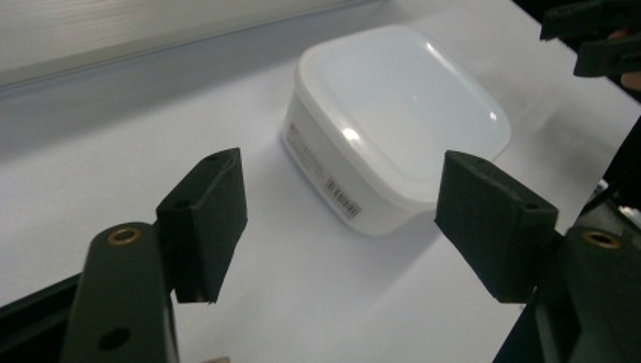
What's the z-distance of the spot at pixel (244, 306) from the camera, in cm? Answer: Its depth is about 16.8 cm.
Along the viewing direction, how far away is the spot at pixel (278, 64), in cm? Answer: 26.3 cm, roughly.
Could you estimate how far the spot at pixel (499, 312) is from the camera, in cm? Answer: Its depth is about 21.6 cm.
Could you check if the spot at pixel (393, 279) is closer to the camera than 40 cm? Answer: yes
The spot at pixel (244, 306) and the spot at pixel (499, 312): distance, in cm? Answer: Looks like 16.6 cm.
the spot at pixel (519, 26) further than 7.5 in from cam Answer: yes
